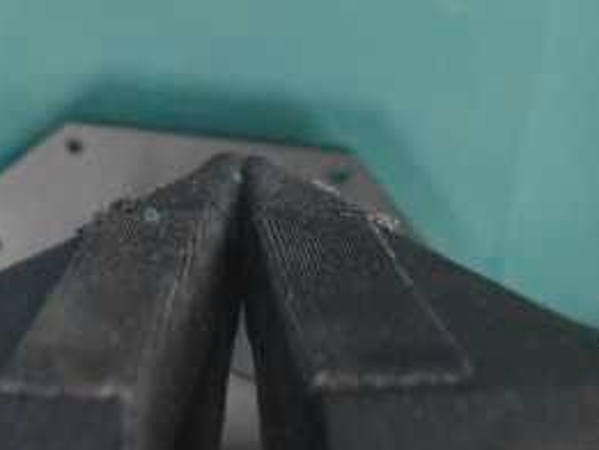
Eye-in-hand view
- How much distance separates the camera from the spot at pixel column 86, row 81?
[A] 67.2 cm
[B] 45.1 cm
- B
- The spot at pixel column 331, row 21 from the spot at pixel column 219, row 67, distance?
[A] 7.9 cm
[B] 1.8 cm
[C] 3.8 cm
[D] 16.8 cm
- C
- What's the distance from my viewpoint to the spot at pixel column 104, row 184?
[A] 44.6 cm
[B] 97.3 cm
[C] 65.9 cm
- A
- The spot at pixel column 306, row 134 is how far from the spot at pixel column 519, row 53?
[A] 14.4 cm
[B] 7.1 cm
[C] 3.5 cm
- B
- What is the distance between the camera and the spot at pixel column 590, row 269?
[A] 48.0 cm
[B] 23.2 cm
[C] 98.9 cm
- A
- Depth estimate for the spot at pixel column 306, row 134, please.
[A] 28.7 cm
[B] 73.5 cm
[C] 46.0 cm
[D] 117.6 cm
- C
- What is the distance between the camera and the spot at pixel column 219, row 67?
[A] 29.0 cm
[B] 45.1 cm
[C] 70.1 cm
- B
